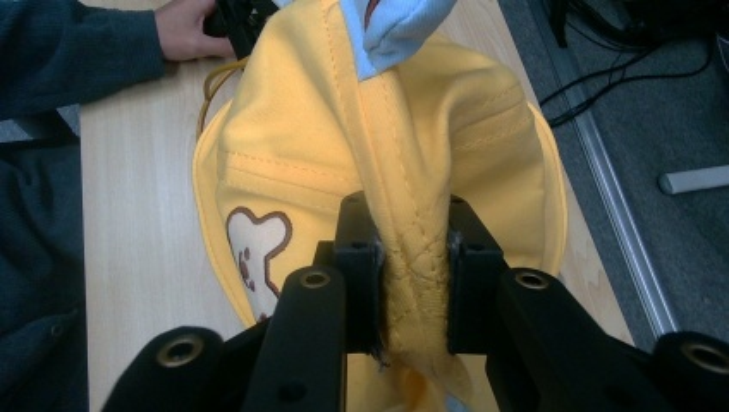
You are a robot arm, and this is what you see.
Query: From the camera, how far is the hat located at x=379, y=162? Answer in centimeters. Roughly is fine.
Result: 8
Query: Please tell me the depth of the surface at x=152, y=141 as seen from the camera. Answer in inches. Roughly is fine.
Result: 17
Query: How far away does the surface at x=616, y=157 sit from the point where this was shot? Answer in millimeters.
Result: 1288
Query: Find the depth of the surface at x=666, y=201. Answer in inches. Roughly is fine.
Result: 50
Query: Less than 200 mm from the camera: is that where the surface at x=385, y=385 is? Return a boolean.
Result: true
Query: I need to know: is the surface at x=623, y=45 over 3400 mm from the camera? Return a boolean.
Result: false
